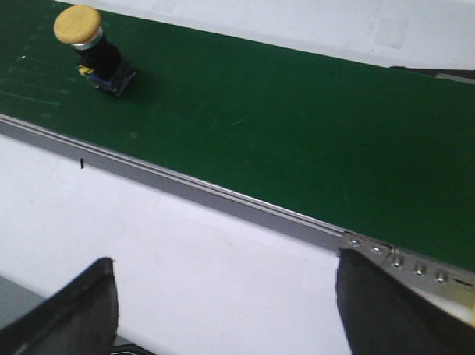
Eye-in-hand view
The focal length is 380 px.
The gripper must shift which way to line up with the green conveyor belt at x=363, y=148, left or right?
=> right
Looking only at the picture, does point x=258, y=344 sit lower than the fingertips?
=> yes
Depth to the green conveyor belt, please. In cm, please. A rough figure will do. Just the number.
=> 30
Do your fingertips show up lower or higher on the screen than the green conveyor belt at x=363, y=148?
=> lower
